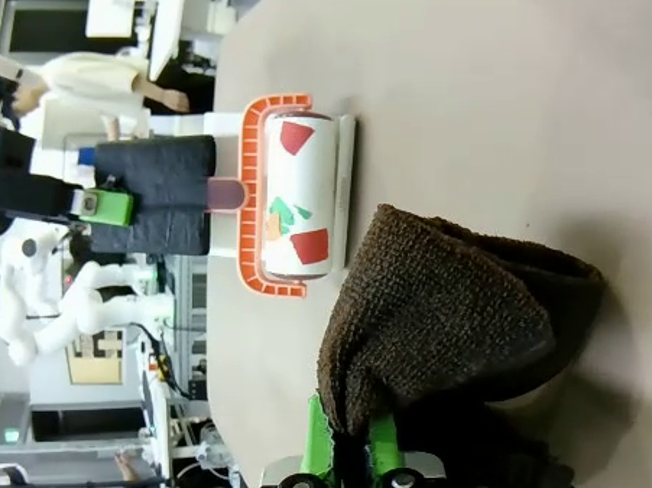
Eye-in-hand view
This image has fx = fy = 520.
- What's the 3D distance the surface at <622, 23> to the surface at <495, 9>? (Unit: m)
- About 0.076 m.
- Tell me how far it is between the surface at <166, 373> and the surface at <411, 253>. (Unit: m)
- 2.222 m
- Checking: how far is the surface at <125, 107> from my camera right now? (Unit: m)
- About 2.159 m from the camera.
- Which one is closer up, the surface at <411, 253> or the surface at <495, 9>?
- The surface at <411, 253> is closest.
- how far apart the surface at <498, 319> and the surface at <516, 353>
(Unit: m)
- Just about 0.011 m.
